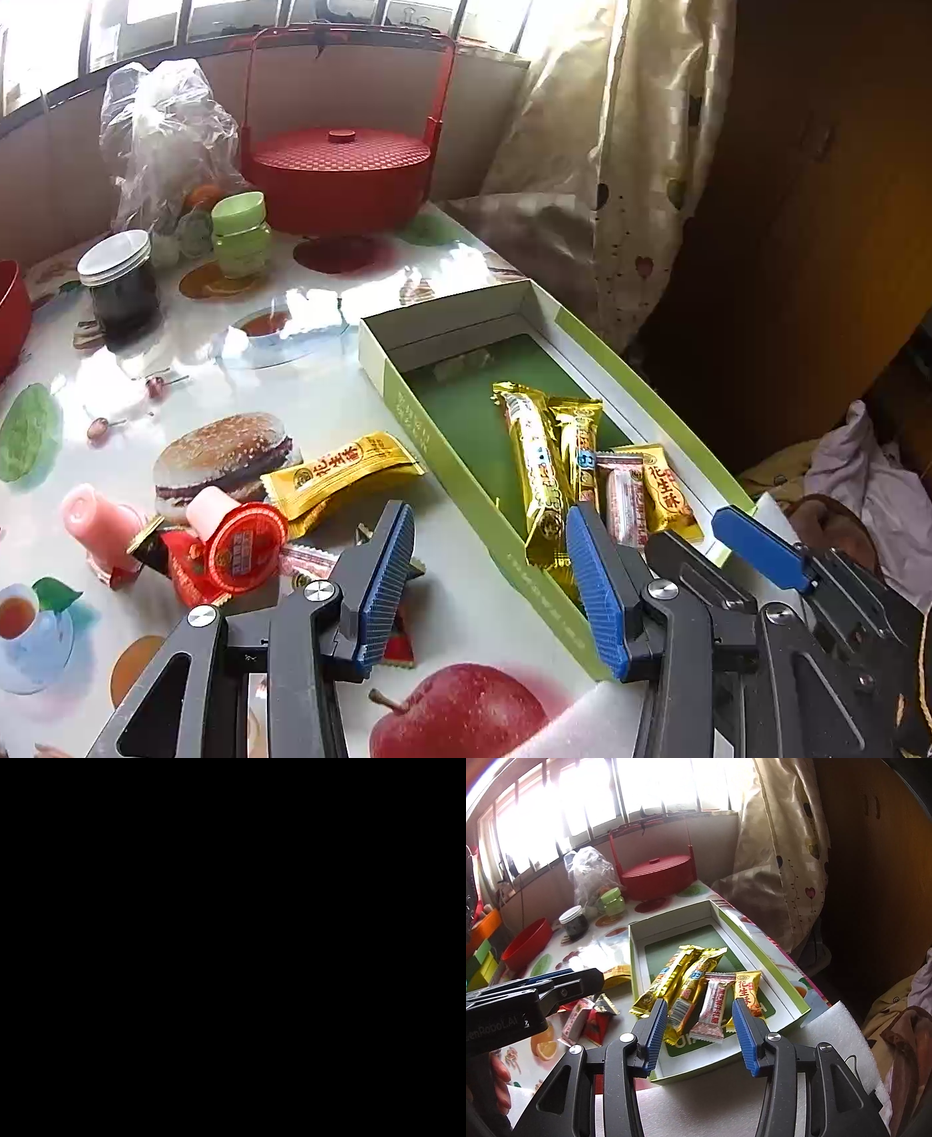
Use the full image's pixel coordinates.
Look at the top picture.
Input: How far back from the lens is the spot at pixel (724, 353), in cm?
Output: approx. 83.0 centimetres
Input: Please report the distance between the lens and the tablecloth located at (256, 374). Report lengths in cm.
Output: approx. 24.7 centimetres
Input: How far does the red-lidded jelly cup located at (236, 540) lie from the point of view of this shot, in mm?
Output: approx. 141 millimetres
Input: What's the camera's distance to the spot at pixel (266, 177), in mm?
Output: approx. 342 millimetres
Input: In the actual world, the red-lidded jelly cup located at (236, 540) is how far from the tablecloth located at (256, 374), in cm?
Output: approx. 13.4 centimetres
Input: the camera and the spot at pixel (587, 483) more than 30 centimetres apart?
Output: no
